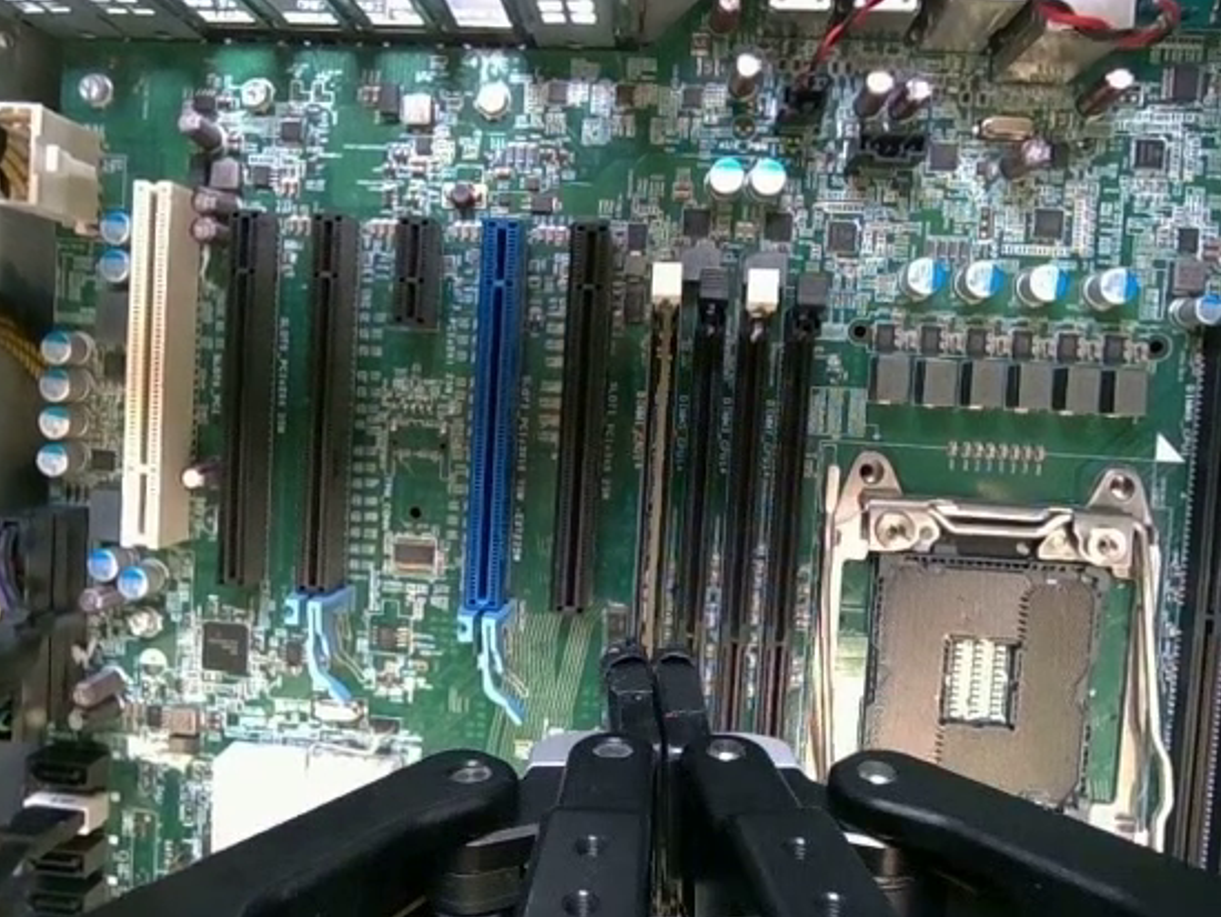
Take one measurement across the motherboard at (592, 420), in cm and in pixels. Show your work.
True size ≈ 27.0 cm
Edges: (53, 446), (1197, 391)
Apparent size = sqrt((1197 - 53)^2 + (446 - 391)^2) = 1145 px
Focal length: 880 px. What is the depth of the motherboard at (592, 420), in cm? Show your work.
Distance from the camera = focal length * true size / apparent size = 880 * 27.0 / 1145 = 20.8 cm
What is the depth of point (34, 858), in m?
0.208
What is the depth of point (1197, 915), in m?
0.075
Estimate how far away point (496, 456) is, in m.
0.202
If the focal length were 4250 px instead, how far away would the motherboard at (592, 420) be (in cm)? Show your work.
Distance from the camera = focal length * true size / apparent size = 4250 * 27.0 / 1145 = 100.2 cm
